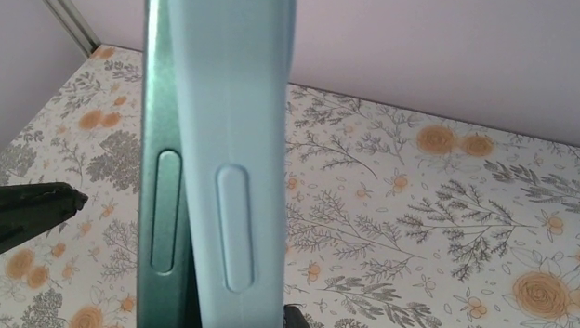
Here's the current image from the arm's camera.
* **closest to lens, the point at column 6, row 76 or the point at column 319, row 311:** the point at column 319, row 311
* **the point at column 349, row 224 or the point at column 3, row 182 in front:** the point at column 349, row 224
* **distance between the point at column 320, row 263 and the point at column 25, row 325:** 346 millimetres
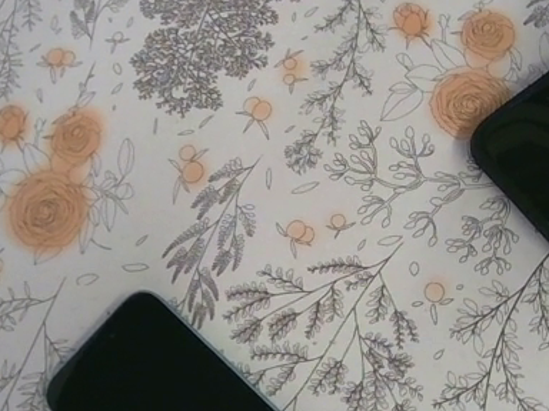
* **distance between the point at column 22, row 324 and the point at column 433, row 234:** 203 millimetres
